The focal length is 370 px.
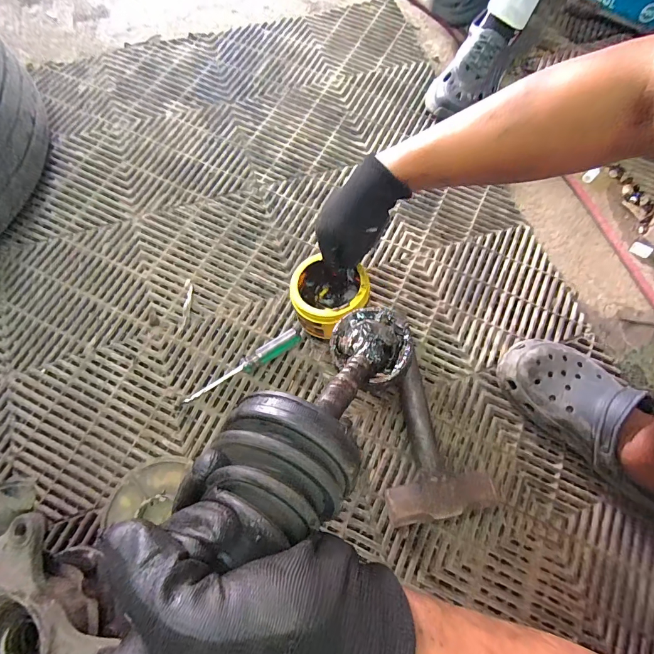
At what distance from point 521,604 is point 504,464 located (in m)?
0.151

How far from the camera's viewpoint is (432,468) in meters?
0.424

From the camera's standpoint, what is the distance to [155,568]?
0.473 ft

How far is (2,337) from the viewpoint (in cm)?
50.7

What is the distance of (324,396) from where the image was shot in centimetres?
28.4

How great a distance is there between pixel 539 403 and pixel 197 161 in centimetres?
62.5

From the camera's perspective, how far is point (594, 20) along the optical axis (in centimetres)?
73.5

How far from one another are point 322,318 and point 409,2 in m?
0.752

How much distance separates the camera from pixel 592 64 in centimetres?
26.4

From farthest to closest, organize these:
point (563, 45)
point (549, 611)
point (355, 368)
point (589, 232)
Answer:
1. point (563, 45)
2. point (589, 232)
3. point (549, 611)
4. point (355, 368)

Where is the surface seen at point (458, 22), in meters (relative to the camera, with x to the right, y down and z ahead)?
(0.262, -0.603, 0.730)

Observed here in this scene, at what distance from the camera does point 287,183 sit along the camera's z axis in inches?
24.04

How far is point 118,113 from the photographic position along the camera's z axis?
63.9 cm

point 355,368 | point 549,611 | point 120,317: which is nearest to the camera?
point 355,368

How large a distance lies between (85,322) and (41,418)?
0.133 metres

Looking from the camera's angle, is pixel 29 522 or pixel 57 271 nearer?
pixel 29 522

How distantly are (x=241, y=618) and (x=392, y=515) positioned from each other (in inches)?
12.09

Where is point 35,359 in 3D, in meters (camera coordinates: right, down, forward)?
(-0.389, 0.044, 0.500)

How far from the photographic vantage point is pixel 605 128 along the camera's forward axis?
0.268 m

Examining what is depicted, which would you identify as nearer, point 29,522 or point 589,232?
point 29,522

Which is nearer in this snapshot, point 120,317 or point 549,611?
point 549,611

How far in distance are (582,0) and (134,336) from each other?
103.8cm

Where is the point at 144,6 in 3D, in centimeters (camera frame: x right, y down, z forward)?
(-35.6, -62.7, 74.0)
